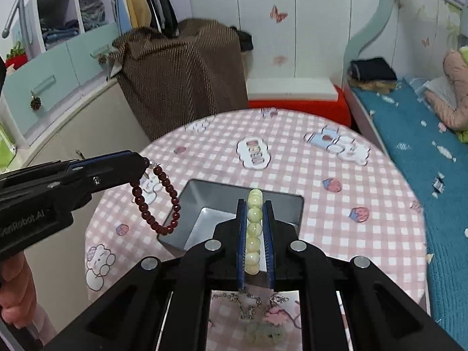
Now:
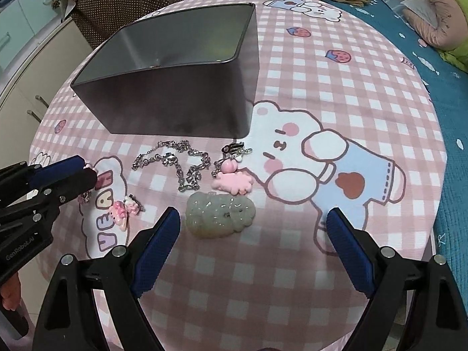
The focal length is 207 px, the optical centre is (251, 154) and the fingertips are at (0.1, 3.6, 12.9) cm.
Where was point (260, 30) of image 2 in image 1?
[300, 181]
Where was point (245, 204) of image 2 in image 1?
[281, 331]
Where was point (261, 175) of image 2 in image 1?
[293, 315]
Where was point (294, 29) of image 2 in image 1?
[328, 181]
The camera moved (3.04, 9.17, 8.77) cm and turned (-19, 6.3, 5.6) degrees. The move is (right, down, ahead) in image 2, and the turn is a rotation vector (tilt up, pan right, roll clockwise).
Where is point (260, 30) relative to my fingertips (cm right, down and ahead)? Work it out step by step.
Same point in image 1: (300, 181)
Lens distortion: too large to triangulate
Depth ≈ 23.6 cm
Right of the camera ≈ 1.1 cm
Down from the camera ≈ -16.2 cm
From the fingertips = (right, down, depth) − fingertips = (1.1, -16.2, 23.6) − (0.1, 3.6, 12.9) = (1.0, -19.8, 10.7) cm
Would the fingertips close on that exact spot? no
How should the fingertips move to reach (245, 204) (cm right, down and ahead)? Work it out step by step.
Same point in image 1: (281, 331)
Lens distortion: too large to triangulate
Depth ≈ 12.8 cm
Right of the camera = (x − centre x) × depth / focal length = (245 − 251) × 12.8 / 207 = -0.4 cm
Down from the camera = (y − centre y) × depth / focal length = (204 − 154) × 12.8 / 207 = 3.1 cm
From the fingertips = (right, down, depth) − fingertips = (-0.4, 3.1, 12.8) − (0.1, 3.6, 12.9) = (-0.5, -0.5, -0.1) cm
Would the fingertips close on that exact spot? yes
